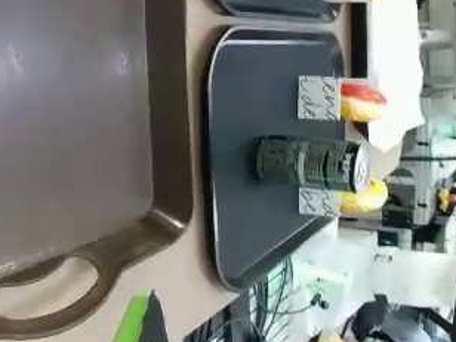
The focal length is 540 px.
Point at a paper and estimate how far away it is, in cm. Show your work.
Position in the image: (319, 92)
Endpoints: (319, 76), (319, 119)
Size in pixels = 119 - 76 = 43 px
Real size ≈ 5.2 cm
Depth = focal length × real size / size in pixels = 540 × 5.2 / 43 = 65.3 cm
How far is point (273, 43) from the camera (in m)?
0.574
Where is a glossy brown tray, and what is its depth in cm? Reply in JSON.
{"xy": [2, 138], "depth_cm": 28.0}
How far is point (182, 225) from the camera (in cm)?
40.7
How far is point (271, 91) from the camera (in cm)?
57.9
